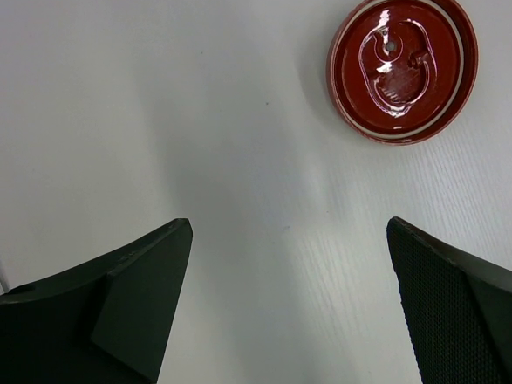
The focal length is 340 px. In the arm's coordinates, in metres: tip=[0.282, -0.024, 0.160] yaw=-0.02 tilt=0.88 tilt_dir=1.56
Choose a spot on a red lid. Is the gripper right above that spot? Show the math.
Red lid: at (404, 58)
Going straight down, the gripper lands at: (290, 206)
Gap right in the picture ≈ 0.091 m
Gap up in the picture ≈ 0.118 m
Picture right, in the arm's axes = (cos(yaw), sin(yaw)) = (cos(-0.02), sin(-0.02)) = (1.000, -0.020)
Picture up, in the arm's axes = (-sin(yaw), cos(yaw)) = (0.020, 1.000)
Move = gap right × picture right + gap up × picture up = 0.091 × (1.000, -0.020) + 0.118 × (0.020, 1.000) = (0.093, 0.116) m
Target = tip + move = (0.282, -0.024) + (0.093, 0.116) = (0.375, 0.092) m
Distance to move = √(0.093² + 0.116²) = 0.149 m
Lined up (within 0.02 m)? 0.149 ≥ 0.02, so no
